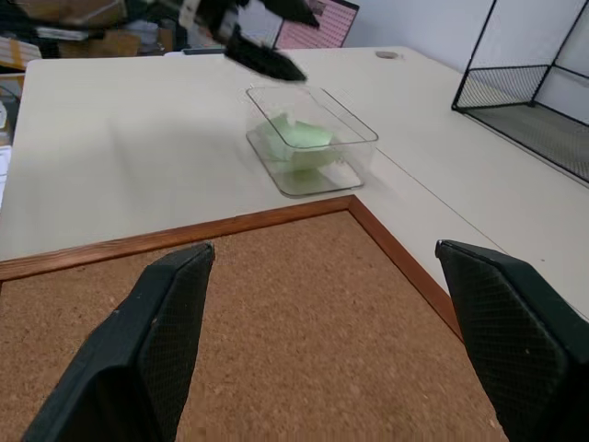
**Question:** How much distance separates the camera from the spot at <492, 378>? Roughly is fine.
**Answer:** Approximately 3in.

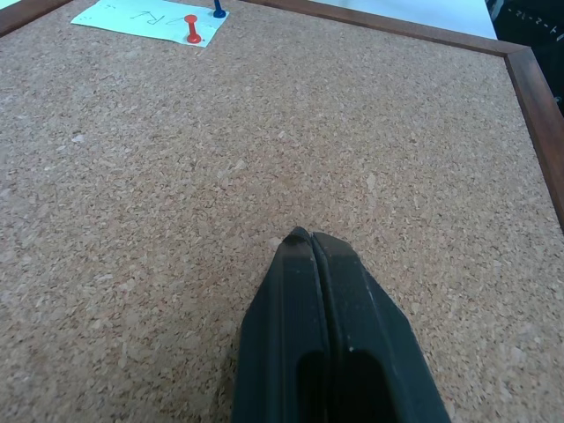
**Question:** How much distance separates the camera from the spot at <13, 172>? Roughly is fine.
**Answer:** Approximately 5in.

